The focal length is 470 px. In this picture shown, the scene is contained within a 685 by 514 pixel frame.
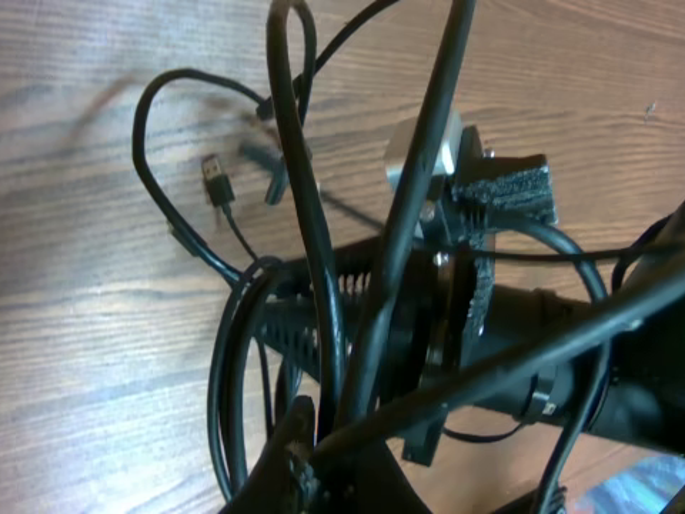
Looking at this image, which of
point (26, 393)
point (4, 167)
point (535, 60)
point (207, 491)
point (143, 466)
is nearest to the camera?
point (4, 167)

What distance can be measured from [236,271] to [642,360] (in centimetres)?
24.6

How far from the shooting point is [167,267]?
0.307m

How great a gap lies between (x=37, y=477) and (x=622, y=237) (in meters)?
0.635

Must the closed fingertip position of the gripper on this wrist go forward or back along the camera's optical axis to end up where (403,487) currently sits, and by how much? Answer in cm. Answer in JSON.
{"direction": "back", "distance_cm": 3.5}

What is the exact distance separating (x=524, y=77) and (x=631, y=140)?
198mm

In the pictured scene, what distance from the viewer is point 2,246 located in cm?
25.7

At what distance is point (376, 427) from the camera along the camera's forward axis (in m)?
0.078

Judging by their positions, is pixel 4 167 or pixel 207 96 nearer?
pixel 4 167

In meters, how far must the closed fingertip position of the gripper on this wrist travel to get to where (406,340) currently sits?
0.094

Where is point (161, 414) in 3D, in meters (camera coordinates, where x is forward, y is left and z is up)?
(0.331, 0.130, -0.114)

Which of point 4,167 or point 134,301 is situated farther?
point 134,301

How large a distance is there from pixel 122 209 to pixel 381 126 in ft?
0.648

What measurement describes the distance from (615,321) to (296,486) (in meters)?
0.068

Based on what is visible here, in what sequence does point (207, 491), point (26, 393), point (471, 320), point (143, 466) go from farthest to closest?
point (207, 491) > point (143, 466) > point (26, 393) > point (471, 320)

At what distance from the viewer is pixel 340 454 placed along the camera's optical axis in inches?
2.81

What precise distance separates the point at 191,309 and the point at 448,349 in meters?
0.204

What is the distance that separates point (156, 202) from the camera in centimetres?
29.3

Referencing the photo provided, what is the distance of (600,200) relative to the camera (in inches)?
20.89

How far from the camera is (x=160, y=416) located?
13.03 inches

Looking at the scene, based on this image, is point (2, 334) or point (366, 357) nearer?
point (366, 357)

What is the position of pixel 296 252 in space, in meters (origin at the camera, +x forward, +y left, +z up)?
(0.352, 0.035, 0.004)

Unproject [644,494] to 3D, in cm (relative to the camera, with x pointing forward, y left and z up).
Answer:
(97.1, -63.4, -50.0)

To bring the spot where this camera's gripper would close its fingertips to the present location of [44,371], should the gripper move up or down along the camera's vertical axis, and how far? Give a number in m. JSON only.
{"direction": "down", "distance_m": 0.038}

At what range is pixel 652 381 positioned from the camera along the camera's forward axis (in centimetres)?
17.4

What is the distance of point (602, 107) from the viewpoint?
1.609ft

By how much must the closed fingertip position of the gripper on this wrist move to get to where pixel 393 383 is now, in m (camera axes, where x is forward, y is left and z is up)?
(0.093, -0.023, -0.017)
